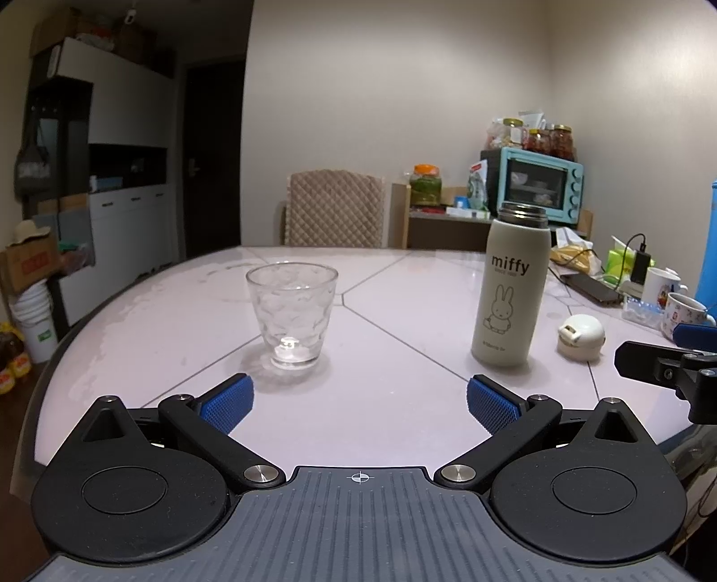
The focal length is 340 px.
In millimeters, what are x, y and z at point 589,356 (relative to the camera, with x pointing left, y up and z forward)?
(-268, -71, 328)

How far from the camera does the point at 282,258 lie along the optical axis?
70.5cm

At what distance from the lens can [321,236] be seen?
55.63 inches

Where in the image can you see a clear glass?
[291, 315]

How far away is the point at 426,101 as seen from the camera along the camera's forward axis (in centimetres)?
138.1

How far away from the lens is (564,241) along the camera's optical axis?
813mm

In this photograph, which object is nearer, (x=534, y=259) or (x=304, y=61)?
(x=534, y=259)

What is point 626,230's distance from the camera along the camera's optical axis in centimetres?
98.8

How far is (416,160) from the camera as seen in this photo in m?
1.476

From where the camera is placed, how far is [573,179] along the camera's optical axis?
4.000 feet

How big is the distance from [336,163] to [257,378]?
4.462ft

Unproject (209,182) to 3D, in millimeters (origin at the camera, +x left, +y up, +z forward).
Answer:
(1397, 1042, 2774)

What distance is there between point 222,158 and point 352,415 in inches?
120.55

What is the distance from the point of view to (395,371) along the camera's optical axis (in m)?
0.322

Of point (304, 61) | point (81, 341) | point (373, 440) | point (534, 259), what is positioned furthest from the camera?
point (304, 61)

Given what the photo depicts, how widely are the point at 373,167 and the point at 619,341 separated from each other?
1.321m

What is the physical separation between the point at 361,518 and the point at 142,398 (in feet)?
0.914

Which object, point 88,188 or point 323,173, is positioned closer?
point 323,173
